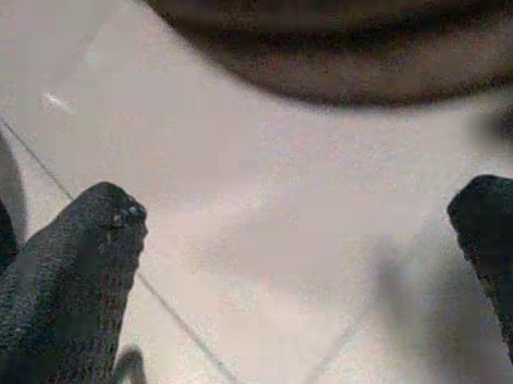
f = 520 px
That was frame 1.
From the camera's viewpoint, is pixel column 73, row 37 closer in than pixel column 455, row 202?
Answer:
no
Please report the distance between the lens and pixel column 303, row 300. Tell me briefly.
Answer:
Approximately 53.6 centimeters.
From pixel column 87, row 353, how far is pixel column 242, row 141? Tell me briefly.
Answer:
Roughly 54.9 centimeters in a straight line.
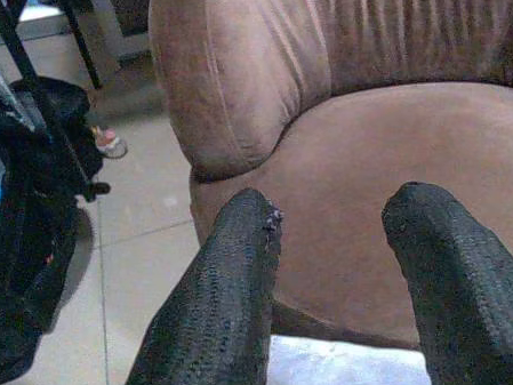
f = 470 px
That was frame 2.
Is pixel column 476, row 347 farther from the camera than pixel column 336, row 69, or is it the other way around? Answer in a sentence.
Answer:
I'd go with pixel column 336, row 69.
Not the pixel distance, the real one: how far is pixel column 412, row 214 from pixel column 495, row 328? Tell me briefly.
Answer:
Looks like 3.5 centimeters.
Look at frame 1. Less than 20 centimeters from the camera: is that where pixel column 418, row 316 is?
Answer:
no
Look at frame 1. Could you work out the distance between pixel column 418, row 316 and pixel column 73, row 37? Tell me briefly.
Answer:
Looks like 65.7 centimeters.
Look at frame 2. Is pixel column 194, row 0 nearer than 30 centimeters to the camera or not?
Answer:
no
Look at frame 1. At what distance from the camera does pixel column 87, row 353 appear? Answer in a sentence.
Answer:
It's 7.7 centimeters away.
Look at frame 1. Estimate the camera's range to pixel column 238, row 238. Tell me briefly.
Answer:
Roughly 59.0 centimeters.
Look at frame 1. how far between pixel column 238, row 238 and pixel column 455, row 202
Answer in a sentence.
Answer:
I'd say 49.3 centimeters.
